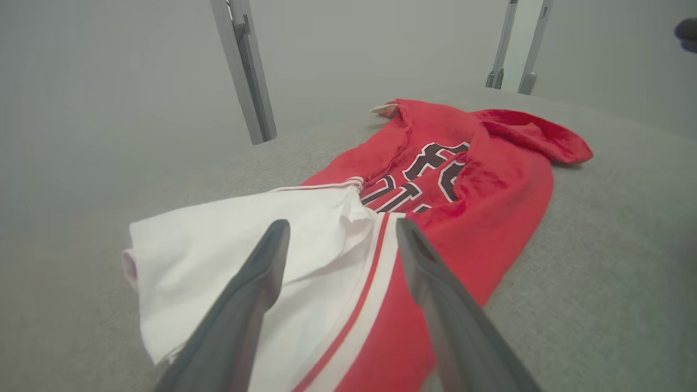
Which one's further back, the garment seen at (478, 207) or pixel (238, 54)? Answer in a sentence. Between the garment seen at (478, 207) and pixel (238, 54), the more distant from the lens is pixel (238, 54).
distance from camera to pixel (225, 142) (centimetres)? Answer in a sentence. From where the picture was taken, pixel (225, 142) is about 59.4 centimetres away.
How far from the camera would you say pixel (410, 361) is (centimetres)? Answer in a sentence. The estimated depth of pixel (410, 361) from the camera is 12.2 centimetres.
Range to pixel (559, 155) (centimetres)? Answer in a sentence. In this image, the depth of pixel (559, 155) is roughly 24.9 centimetres.
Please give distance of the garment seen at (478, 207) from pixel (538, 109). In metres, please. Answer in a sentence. In the real scene, the garment seen at (478, 207) and pixel (538, 109) are separated by 0.313 metres, point to point.
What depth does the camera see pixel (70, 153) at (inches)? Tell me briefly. The distance between the lens and pixel (70, 153) is 17.1 inches.
